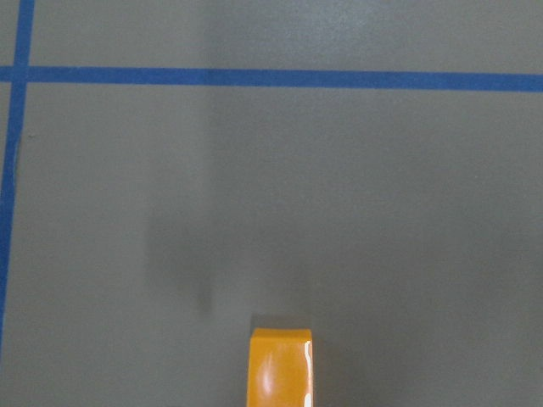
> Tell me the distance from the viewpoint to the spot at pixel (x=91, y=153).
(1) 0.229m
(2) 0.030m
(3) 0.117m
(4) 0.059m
1
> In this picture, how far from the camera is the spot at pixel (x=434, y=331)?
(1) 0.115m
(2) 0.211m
2
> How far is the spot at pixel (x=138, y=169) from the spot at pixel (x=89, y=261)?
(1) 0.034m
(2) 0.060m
2
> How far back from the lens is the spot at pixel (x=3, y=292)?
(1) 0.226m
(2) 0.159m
1
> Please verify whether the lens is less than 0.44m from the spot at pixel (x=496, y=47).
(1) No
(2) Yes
2
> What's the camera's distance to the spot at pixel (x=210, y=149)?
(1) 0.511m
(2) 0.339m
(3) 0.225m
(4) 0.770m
3
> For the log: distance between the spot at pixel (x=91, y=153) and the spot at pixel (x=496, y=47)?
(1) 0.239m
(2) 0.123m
1
